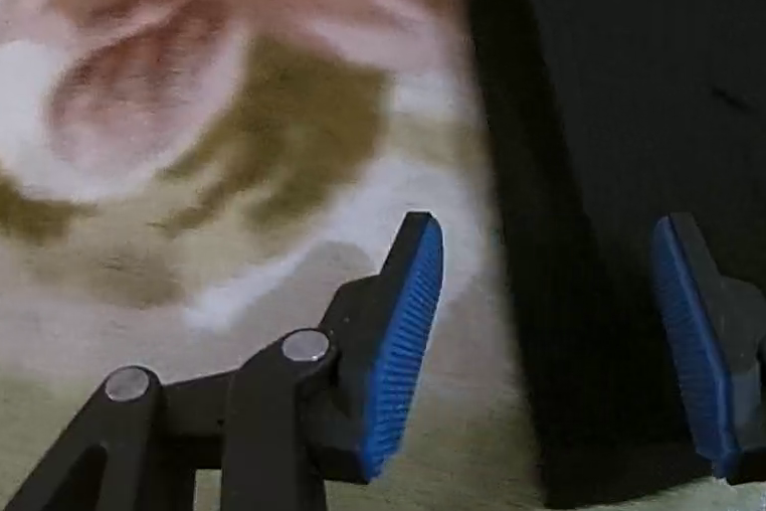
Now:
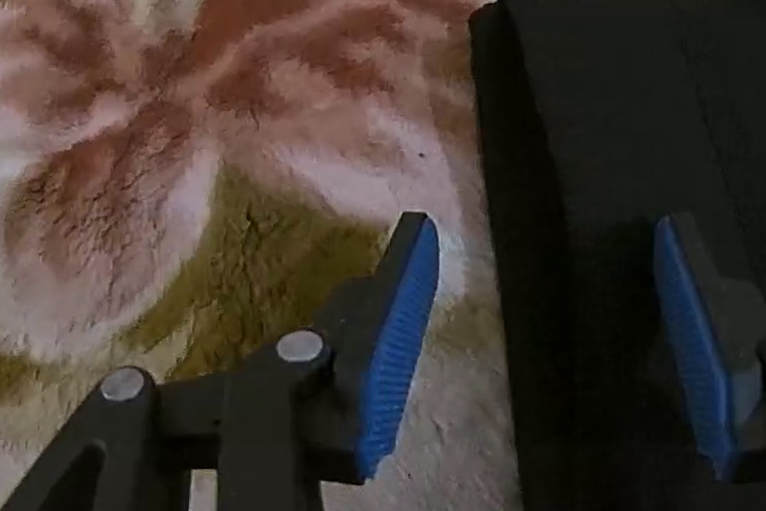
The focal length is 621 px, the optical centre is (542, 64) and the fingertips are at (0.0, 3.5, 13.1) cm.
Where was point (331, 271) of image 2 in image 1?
[344, 104]
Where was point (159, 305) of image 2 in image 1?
[195, 146]
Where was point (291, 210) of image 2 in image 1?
[311, 60]
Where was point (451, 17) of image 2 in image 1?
out of view
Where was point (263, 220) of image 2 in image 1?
[289, 68]
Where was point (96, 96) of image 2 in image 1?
[135, 3]
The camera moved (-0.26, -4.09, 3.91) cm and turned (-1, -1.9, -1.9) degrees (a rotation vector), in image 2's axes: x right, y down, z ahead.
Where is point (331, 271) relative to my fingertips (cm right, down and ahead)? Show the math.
Match in image 1: (344, 104)
Lens distortion: too large to triangulate
Estimated depth: about 13.2 cm
Right of the camera: about -4.9 cm
Down from the camera: about 4.8 cm
Offset = (right, down, depth) - fingertips = (-4.9, 4.8, 13.2) - (0.0, 3.5, 13.1) = (-4.9, 1.3, 0.1) cm
Between the fingers? maybe
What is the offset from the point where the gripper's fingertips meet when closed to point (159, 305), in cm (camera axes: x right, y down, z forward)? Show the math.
Match in image 1: (195, 146)
Lens distortion: too large to triangulate
Estimated depth: about 12.0 cm
Right of the camera: about -9.2 cm
Down from the camera: about 5.8 cm
Offset = (right, down, depth) - fingertips = (-9.2, 5.8, 12.0) - (0.0, 3.5, 13.1) = (-9.2, 2.3, -1.1) cm
Between the fingers? no
